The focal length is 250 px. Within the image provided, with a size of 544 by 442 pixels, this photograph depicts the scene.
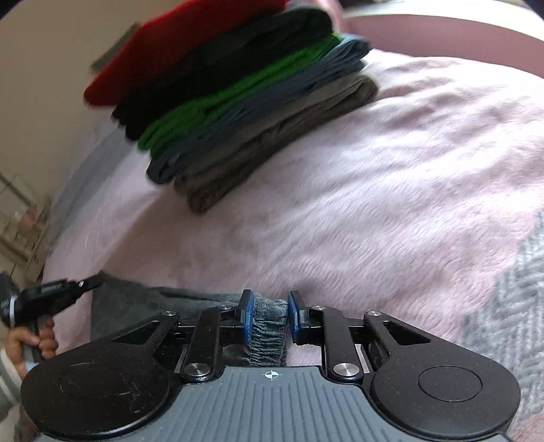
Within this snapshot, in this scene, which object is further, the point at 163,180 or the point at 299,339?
the point at 163,180

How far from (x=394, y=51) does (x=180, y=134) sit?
1121 mm

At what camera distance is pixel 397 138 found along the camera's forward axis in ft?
0.487

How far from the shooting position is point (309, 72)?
22.3cm

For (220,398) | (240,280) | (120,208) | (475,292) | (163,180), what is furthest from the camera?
(120,208)

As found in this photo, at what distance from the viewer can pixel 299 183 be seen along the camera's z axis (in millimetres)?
183

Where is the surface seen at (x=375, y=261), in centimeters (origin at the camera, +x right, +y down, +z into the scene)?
(4.9, 1.5, 11.2)

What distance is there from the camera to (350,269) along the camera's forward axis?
0.387 ft

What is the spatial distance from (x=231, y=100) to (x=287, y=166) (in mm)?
104

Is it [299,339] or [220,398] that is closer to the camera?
[220,398]

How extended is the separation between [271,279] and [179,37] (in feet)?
0.773

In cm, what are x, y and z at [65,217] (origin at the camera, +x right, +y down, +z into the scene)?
(-101.8, -6.5, 94.1)

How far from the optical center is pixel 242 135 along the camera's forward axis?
0.264 metres

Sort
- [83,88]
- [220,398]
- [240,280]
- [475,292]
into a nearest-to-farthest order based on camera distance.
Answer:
[220,398], [475,292], [240,280], [83,88]

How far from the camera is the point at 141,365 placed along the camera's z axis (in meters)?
0.052

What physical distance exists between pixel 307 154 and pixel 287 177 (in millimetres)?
26

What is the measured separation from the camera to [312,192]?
6.62 inches

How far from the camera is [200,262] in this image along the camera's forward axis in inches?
8.41

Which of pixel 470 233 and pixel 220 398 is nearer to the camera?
pixel 220 398

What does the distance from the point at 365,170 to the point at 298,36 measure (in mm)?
170

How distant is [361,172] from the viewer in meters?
0.151

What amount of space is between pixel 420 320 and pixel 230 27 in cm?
27.2

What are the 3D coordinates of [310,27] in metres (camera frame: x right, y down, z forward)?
(0.041, -0.209, 0.195)
